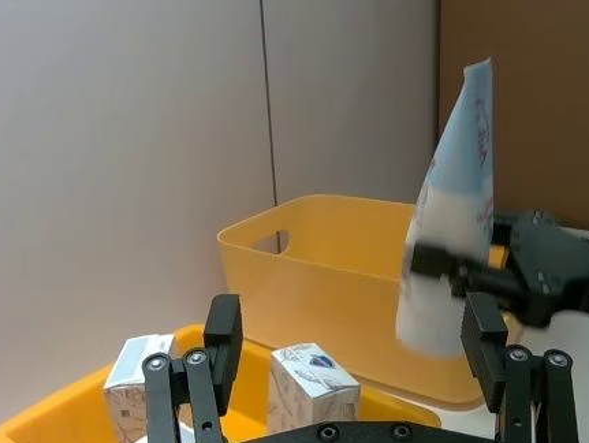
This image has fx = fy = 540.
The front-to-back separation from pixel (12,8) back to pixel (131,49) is eight centimetres.
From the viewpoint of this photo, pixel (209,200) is fifty-nine centimetres away.
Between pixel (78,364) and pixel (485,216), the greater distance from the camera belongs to pixel (78,364).
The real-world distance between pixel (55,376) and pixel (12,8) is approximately thirty centimetres.
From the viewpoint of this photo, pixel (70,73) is forty-five centimetres away.
